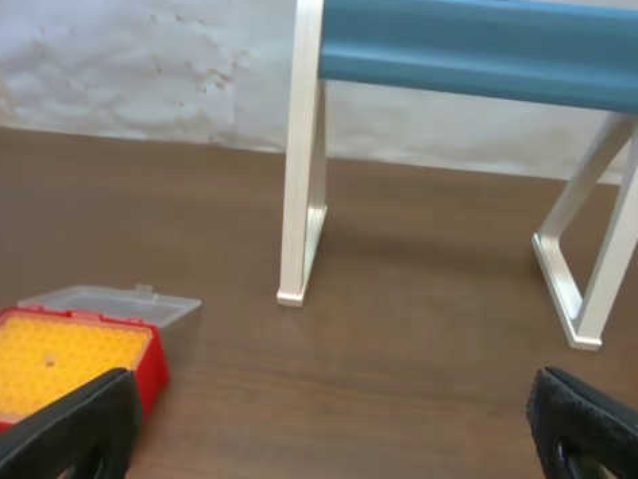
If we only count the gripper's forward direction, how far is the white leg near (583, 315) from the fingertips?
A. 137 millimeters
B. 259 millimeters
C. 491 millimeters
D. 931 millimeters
B
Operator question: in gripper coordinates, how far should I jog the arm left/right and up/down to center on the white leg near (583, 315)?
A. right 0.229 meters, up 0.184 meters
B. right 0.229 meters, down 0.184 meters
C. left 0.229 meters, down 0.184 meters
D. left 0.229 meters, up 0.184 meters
B
